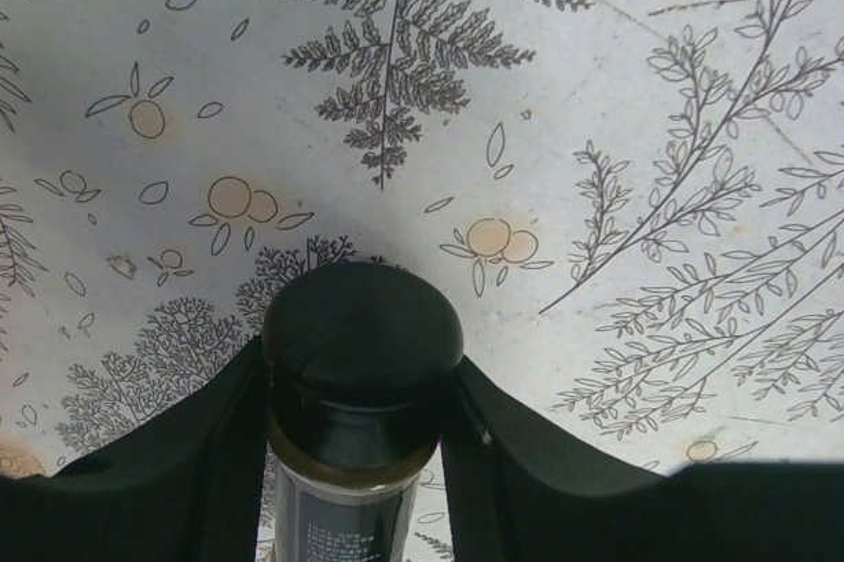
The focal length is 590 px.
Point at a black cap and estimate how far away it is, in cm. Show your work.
Position in the image: (360, 329)
Edges: (362, 263), (362, 469)
Span in the image = 469 − 263 = 206 px
Real span ≈ 4.3 cm
Depth = focal length × real span / span in the image = 590 × 4.3 / 206 = 12.3 cm
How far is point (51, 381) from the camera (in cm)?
17.6
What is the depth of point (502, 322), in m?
0.148
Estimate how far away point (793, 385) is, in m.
0.151
